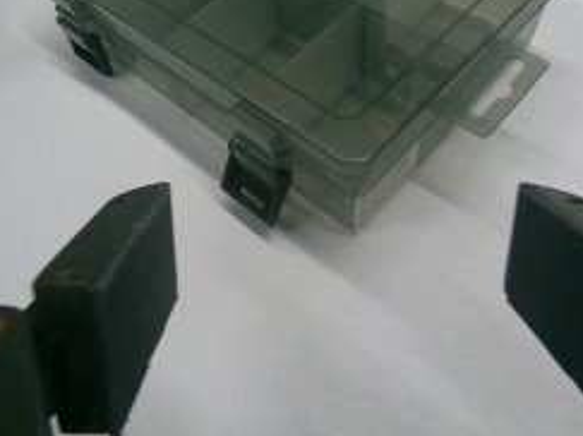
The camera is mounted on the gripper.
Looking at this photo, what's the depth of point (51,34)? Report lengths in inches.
10.7
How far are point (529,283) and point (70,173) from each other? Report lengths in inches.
7.6
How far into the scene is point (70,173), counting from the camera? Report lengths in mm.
225
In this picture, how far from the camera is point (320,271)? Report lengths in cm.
19.1
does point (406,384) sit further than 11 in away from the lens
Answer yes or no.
no
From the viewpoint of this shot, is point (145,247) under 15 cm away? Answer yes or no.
yes
